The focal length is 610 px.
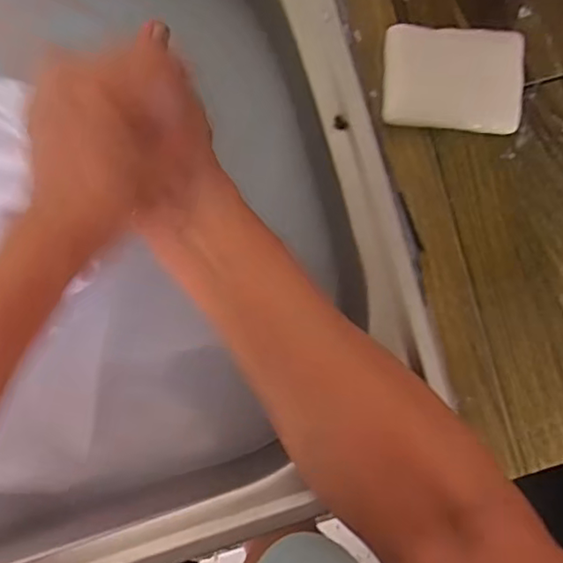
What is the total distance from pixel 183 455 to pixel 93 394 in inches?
2.80

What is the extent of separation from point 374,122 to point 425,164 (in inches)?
1.51

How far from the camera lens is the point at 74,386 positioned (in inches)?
14.87

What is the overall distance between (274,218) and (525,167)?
6.12 inches

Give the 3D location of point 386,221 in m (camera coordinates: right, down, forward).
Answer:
(0.060, -0.034, 0.344)

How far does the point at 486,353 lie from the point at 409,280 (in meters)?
0.06

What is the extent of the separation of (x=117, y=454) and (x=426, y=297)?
0.710ft

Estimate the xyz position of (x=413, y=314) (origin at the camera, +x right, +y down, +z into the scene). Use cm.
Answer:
(7.5, 1.9, 34.4)

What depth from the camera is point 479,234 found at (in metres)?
0.35

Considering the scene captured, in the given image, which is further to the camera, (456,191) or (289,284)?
(456,191)

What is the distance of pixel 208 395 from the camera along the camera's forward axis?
39.7cm

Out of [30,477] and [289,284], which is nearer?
[289,284]

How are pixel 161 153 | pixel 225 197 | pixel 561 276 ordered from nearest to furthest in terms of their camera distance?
pixel 161 153 < pixel 225 197 < pixel 561 276

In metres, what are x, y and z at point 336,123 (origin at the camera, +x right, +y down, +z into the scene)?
(0.031, -0.090, 0.346)

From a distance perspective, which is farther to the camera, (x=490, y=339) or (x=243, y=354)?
(x=490, y=339)

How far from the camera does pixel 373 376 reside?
29.9 centimetres

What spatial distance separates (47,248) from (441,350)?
0.22 m

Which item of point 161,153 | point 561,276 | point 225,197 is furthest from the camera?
point 561,276

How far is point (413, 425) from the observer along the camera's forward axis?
0.29 metres

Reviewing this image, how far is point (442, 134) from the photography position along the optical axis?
35.2 centimetres

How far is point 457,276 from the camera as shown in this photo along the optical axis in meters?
0.35

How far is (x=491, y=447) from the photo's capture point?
0.35 m

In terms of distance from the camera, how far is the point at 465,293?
1.157 feet
